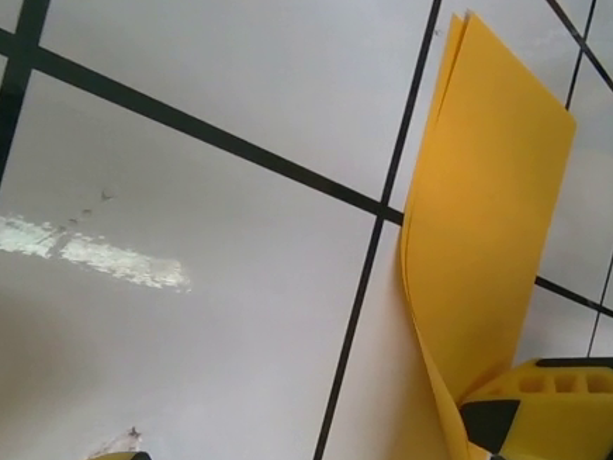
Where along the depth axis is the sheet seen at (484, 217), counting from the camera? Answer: 20.1 cm.
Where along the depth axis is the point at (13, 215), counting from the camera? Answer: 9.6 cm.
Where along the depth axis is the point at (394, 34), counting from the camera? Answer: 15.7 cm.
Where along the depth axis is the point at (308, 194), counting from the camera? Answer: 14.2 cm.
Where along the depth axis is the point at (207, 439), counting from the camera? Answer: 12.9 cm.
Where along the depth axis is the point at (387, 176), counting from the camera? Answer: 16.2 cm.
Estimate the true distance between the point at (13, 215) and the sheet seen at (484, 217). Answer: 15.6 cm.
